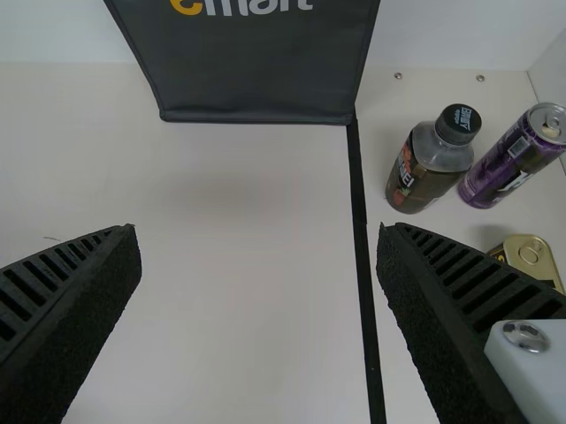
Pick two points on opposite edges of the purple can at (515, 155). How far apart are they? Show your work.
True size ≈ 5.7 cm
Opposite edges: (501, 137), (531, 176)
Size in pixels = √((531 - 501)² + (176 - 137)²) = 49 px
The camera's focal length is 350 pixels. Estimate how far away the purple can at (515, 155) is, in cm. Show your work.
Depth = focal length × true size / size in pixels = 350 × 5.7 / 49 = 40.7 cm
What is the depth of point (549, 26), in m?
0.533
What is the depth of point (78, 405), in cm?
37.7
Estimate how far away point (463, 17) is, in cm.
52.1
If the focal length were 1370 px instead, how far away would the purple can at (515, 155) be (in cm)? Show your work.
Depth = focal length × true size / size in pixels = 1370 × 5.7 / 49 = 159.4 cm
